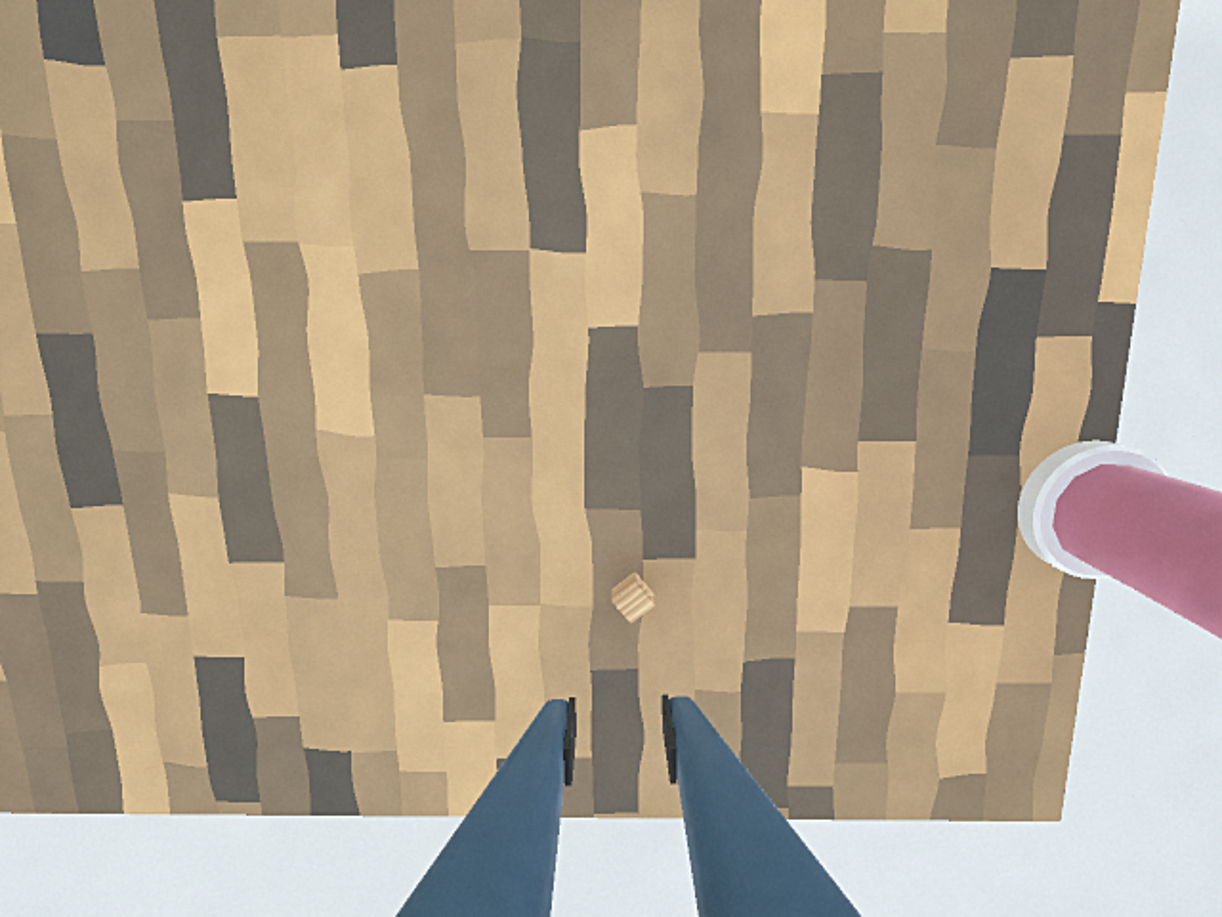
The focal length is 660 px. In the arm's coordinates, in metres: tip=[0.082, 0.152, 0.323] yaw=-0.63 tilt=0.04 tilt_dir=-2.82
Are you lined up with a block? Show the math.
Block: at (632, 597)
Where the gripper would land: (623, 463)
Gap right in the picture ≈ 0.005 m
Gap up in the picture ≈ -0.087 m
Picture right, in the arm's axes = (cos(yaw), sin(yaw)) = (cos(-0.63), sin(-0.63)) = (0.808, -0.589)
Picture up, in the arm's axes = (-sin(yaw), cos(yaw)) = (0.589, 0.808)
Move = gap right × picture right + gap up × picture up = 0.005 × (0.808, -0.589) + (-0.087) × (0.589, 0.808) = (-0.047, -0.073) m
Goal = tip + move = (0.082, 0.152) + (-0.047, -0.073) = (0.035, 0.079) m
Distance to move = √((-0.047)² + (-0.073)²) = 0.087 m
Lined up (within 0.02 m)? 0.087 ≥ 0.02, so no
